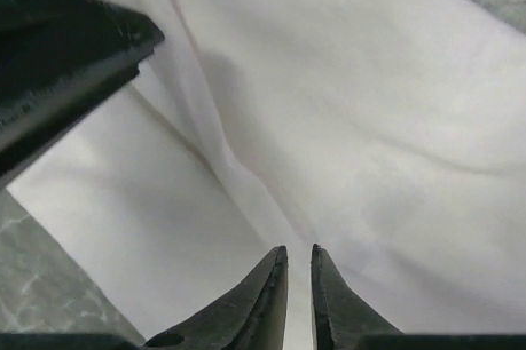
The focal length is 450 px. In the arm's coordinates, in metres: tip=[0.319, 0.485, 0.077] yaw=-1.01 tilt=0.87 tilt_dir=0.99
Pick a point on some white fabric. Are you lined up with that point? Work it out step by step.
White fabric: at (369, 119)
Going straight down, the gripper lands at: (360, 233)
Error right in the picture ≈ 0.005 m
Error up in the picture ≈ 0.049 m
Picture right, in the arm's axes = (cos(yaw), sin(yaw)) = (cos(-1.01), sin(-1.01)) = (0.532, -0.847)
Picture up, in the arm's axes = (-sin(yaw), cos(yaw)) = (0.847, 0.532)
Move = error right × picture right + error up × picture up = 0.005 × (0.532, -0.847) + 0.049 × (0.847, 0.532) = (0.044, 0.022) m
Target = tip + move = (0.319, 0.485) + (0.044, 0.022) = (0.363, 0.507) m
Length of the move = √(0.044² + 0.022²) = 0.049 m
Lined up (within 0.02 m)? 0.049 ≥ 0.02, so no
